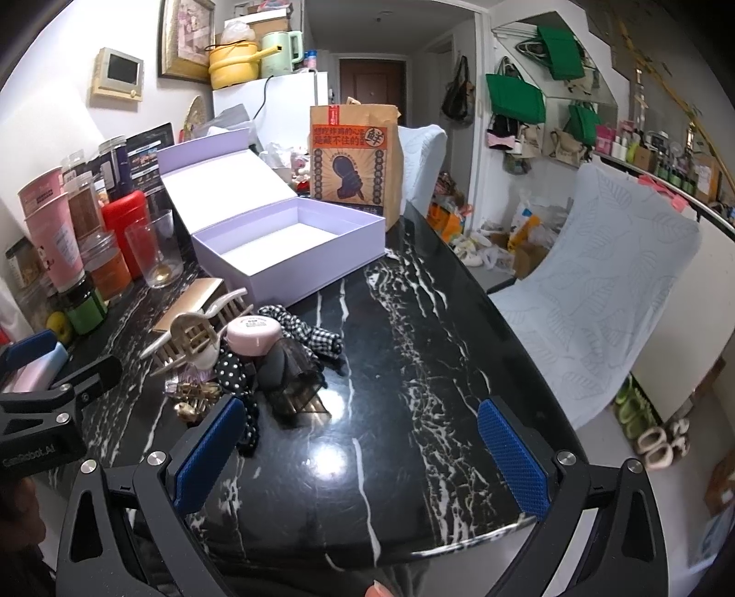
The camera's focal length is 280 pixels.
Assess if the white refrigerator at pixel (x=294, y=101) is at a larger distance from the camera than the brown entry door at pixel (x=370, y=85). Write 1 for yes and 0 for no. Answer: 0
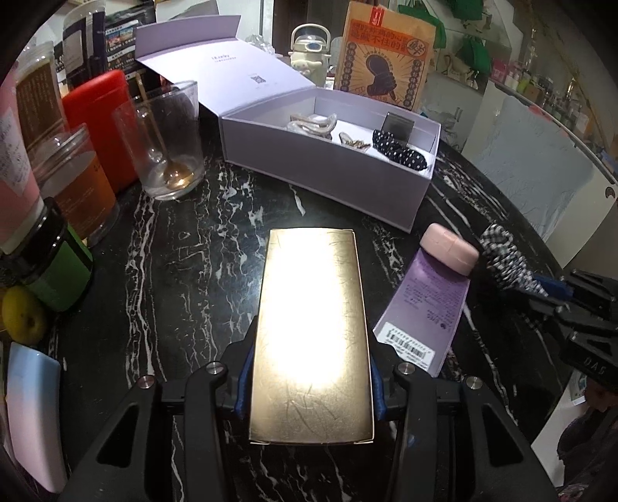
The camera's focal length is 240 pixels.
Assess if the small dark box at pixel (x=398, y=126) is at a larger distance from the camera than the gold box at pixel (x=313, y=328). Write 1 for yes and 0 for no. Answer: 1
